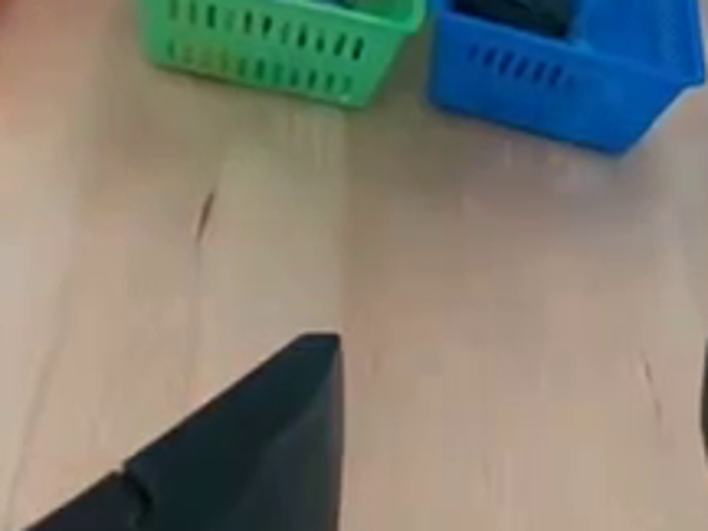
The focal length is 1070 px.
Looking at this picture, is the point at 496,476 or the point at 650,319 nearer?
the point at 496,476

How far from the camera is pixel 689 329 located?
40.2 cm

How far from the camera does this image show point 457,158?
435 mm

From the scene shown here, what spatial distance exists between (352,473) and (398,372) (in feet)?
0.139

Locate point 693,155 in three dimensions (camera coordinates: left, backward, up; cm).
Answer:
(-15.3, -46.8, 5.0)

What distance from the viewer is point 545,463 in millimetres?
353

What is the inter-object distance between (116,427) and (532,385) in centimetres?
14.0

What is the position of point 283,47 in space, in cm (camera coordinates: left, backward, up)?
(2.6, -41.1, 8.5)

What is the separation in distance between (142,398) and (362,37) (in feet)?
0.517

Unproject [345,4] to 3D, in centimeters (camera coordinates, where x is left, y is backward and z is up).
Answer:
(0.3, -47.1, 11.6)

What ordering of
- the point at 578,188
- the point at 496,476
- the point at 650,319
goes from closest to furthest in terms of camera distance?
the point at 496,476 < the point at 650,319 < the point at 578,188

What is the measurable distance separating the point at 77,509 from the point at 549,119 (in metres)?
0.394

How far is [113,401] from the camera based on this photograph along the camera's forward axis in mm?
337

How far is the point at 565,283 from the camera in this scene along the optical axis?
40.4 centimetres

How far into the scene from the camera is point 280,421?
0.277 ft

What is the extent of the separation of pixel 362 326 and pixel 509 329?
2.15 inches

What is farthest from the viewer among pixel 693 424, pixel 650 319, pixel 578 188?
pixel 578 188

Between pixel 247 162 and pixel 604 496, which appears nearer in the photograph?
pixel 604 496

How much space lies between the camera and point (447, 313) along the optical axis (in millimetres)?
385

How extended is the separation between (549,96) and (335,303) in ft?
0.434

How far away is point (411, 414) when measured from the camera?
0.355 meters

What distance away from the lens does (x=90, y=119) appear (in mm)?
410
